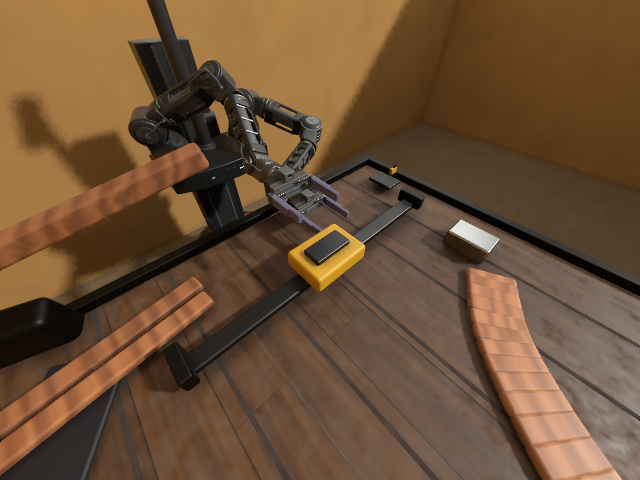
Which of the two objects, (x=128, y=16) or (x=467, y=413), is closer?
(x=467, y=413)

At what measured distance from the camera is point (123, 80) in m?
1.208

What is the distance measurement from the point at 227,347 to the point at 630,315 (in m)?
1.023

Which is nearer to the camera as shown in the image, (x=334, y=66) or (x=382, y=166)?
(x=382, y=166)

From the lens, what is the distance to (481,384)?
20.07 inches

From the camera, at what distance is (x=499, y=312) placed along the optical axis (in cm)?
60.1

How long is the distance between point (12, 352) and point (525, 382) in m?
1.092

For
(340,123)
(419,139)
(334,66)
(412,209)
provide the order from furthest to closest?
(419,139) → (340,123) → (334,66) → (412,209)

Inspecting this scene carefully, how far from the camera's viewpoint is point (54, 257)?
1409mm

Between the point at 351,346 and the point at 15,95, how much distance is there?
66.72 inches

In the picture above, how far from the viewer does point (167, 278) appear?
0.695 metres

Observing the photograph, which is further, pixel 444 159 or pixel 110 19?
pixel 444 159

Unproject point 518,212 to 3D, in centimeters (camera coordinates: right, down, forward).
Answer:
(178.3, -24.7, 212.2)

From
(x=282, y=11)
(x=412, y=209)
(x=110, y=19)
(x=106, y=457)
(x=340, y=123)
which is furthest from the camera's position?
(x=340, y=123)

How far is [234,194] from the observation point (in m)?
1.454

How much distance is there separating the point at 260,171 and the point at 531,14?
340.8cm

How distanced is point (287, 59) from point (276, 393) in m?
2.041

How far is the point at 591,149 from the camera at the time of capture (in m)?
2.432

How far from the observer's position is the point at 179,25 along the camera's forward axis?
1239mm

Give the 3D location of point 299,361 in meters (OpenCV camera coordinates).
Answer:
(-0.047, 0.278, 0.540)

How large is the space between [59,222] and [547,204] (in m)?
3.165

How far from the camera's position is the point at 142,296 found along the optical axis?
654 millimetres

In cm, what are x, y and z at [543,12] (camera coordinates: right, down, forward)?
(211.3, -215.1, 223.3)
